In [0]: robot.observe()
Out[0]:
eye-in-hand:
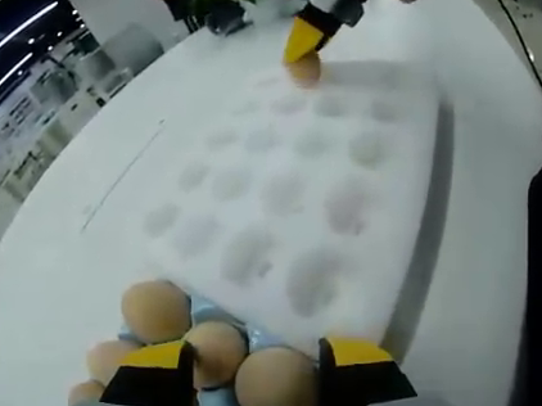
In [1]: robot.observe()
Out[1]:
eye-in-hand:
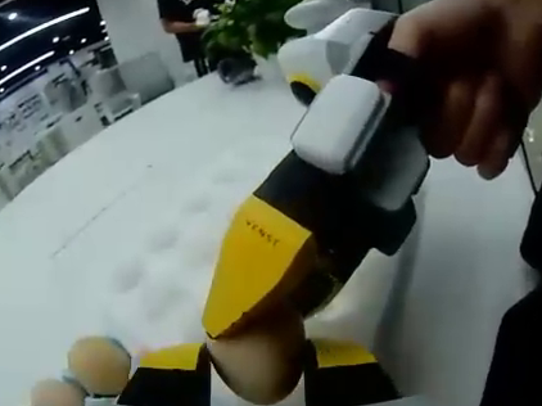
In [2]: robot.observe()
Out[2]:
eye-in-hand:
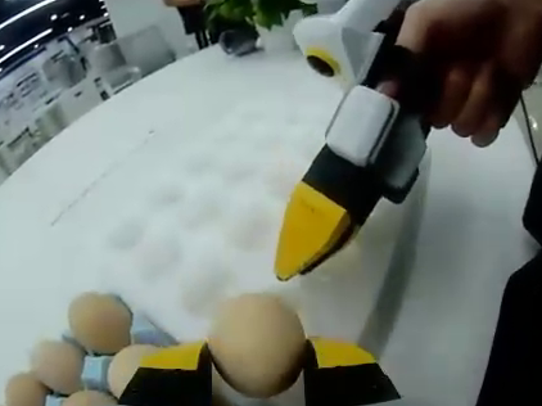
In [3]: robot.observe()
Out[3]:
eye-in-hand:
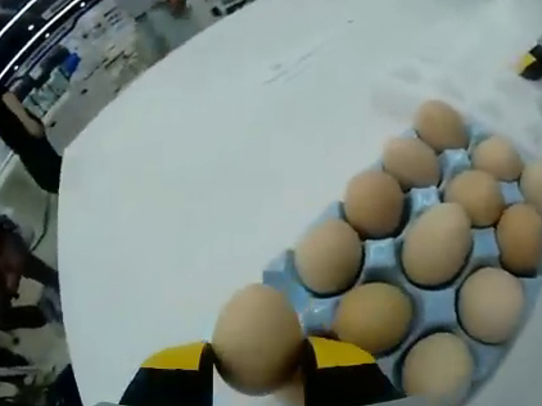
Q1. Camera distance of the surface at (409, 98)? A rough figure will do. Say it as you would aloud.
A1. two hundred twenty-three millimetres

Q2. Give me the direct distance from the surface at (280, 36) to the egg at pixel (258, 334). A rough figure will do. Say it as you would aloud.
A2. five hundred sixty-three millimetres

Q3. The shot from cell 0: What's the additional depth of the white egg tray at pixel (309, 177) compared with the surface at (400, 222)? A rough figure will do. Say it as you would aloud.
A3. forty-eight millimetres

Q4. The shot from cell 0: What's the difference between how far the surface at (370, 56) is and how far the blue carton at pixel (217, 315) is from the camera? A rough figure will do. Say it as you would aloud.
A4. one hundred ninety-three millimetres

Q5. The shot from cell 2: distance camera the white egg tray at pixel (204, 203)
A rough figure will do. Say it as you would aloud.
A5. two hundred twenty-six millimetres

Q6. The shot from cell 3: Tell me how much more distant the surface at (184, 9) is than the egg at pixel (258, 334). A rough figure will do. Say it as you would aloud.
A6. one thousand nine hundred forty-one millimetres

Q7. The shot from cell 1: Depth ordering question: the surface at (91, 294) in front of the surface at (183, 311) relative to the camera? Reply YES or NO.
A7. NO

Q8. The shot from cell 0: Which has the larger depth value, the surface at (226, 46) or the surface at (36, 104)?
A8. the surface at (36, 104)

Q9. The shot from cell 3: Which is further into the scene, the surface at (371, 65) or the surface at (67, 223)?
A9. the surface at (67, 223)

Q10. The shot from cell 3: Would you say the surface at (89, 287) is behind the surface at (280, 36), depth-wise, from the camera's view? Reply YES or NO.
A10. NO

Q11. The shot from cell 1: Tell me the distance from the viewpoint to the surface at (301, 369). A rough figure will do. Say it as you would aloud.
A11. ninety millimetres

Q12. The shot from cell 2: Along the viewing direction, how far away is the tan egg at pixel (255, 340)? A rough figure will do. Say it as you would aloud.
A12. eighty-four millimetres

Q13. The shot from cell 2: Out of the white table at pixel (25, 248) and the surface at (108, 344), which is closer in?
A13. the surface at (108, 344)

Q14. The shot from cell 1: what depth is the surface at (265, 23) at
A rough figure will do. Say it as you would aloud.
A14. five hundred ninety-six millimetres

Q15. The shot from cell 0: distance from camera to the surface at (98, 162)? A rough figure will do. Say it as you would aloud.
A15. four hundred seventy-seven millimetres

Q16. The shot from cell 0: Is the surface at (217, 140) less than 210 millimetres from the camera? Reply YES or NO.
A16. NO

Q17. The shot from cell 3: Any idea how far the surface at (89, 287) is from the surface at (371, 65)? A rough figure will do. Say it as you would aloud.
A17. four hundred eighty millimetres

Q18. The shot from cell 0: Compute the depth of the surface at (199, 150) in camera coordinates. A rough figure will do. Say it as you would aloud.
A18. two hundred eighty-one millimetres

